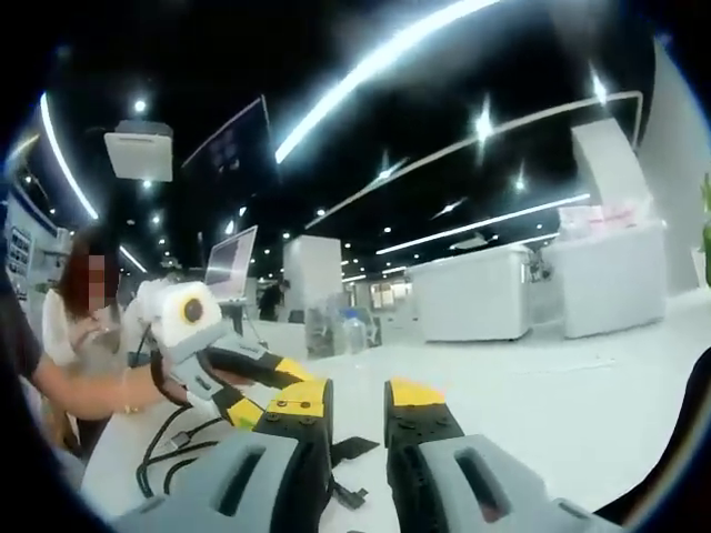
The straight-line distance between the surface at (422, 109) and the surface at (244, 181) is two hundred thirty-nine centimetres.
The distance between the lens and the surface at (422, 109) is two hundred twenty-one centimetres.
From where the picture was taken, the surface at (387, 212) is about four hundred seventy-one centimetres away.
The distance from the camera to the monitor seen at (230, 264) is seventy-three centimetres.
